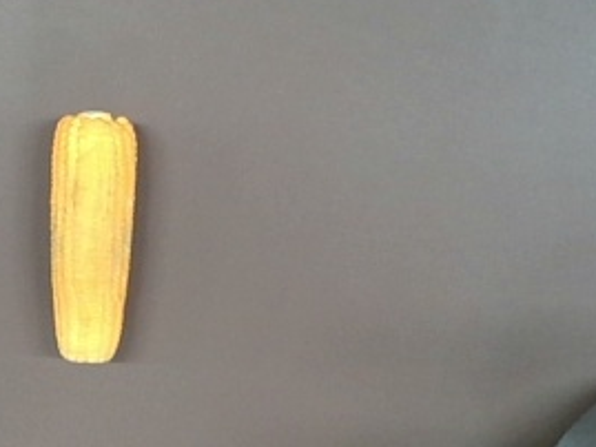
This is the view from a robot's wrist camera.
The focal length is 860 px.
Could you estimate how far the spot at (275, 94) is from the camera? 55.1 centimeters
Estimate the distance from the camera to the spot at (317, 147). 55.9 centimeters
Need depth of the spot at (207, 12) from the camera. 53.9 centimeters
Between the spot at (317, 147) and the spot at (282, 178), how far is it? 2.9 centimeters
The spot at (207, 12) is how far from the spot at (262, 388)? 24.6 centimeters
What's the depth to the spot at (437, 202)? 57.5 centimeters
